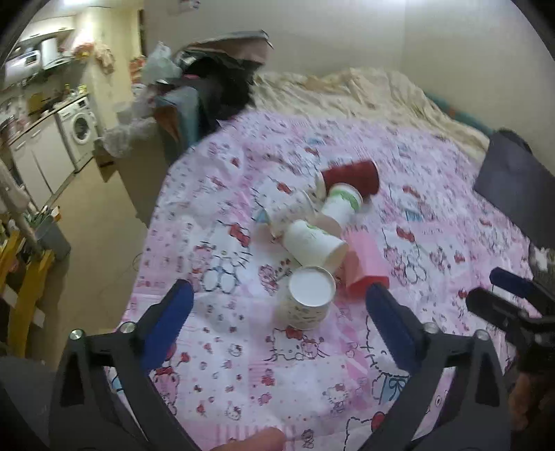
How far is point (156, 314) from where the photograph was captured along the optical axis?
0.075 m

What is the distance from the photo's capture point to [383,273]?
0.258 metres

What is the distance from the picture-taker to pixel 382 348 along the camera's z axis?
223 millimetres

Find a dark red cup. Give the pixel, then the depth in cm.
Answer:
(350, 177), 41.0 cm

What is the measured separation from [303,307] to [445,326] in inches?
10.14

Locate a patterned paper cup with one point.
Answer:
[307, 300]

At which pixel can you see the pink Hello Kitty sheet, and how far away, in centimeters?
(434, 222), 40.4 centimeters

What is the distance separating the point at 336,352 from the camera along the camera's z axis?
0.753 feet

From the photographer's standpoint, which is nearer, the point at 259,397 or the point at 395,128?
the point at 259,397

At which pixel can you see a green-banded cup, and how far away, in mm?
(342, 205), 356 mm

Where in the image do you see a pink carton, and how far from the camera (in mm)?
[366,264], 272 mm

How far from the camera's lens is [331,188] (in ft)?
1.362

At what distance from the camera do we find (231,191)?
0.422m

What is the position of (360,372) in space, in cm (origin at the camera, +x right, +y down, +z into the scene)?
(10.0, 18.3, 19.9)

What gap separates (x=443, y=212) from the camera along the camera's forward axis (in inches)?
16.61

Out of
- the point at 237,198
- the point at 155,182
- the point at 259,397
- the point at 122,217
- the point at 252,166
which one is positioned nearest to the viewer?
the point at 259,397

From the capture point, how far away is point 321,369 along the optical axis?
0.688ft

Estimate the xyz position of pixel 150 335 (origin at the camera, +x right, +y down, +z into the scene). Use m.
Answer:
(-0.050, 0.044, 0.064)

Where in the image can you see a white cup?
[314, 245]

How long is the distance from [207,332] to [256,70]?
126.0 cm

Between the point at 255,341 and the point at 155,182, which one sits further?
the point at 155,182

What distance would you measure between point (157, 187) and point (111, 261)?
592 mm

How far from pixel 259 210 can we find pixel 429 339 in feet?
1.217
